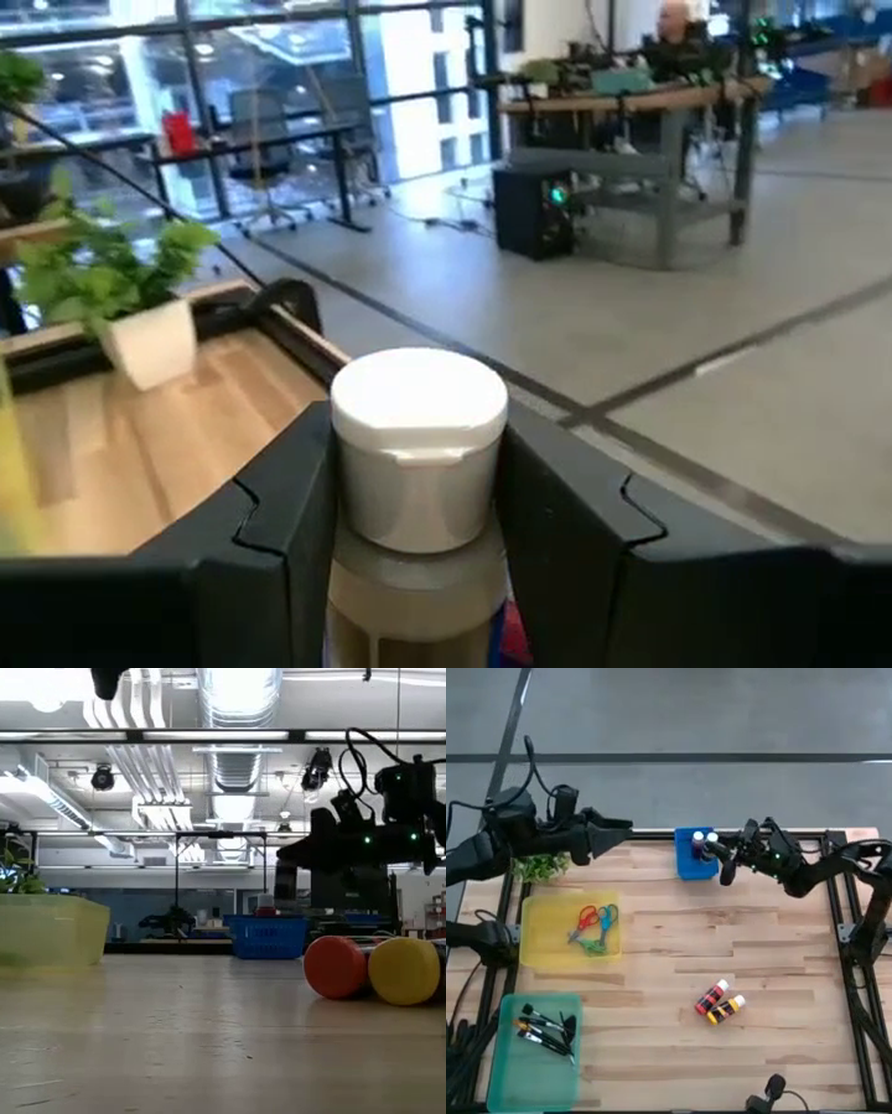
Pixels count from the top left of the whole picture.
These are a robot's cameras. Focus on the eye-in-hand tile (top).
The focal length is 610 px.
Check whether the white-capped bottle at (417, 487) sits less than 0.4 inches away from the jaw tips. Write 1 for yes and 0 for no.
Answer: 0
